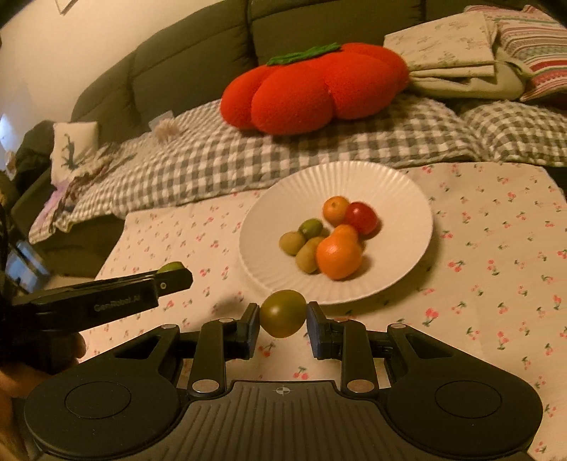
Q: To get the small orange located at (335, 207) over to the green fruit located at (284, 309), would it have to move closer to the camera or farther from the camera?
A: Closer.
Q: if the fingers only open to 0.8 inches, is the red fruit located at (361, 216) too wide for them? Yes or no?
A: Yes.
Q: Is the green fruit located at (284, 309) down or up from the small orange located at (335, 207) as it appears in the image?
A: Down.
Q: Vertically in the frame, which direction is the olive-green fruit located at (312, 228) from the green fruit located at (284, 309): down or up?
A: Up.
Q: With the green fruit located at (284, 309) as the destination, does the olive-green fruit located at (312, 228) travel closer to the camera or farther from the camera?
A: Closer.
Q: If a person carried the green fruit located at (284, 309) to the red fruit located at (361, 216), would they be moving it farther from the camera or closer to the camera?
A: Farther.
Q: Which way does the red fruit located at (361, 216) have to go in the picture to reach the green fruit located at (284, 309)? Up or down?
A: Down.
